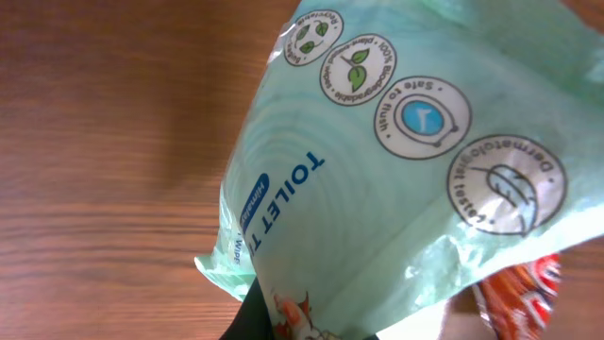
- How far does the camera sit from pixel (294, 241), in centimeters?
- 6.7 cm from the camera.
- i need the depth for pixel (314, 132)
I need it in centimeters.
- 6.8 cm.
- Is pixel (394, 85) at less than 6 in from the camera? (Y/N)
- Y
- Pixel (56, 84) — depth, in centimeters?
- Estimated at 12.8 cm.
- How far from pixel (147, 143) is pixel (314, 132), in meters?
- ~0.104 m
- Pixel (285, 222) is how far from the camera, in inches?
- 2.7 in from the camera.
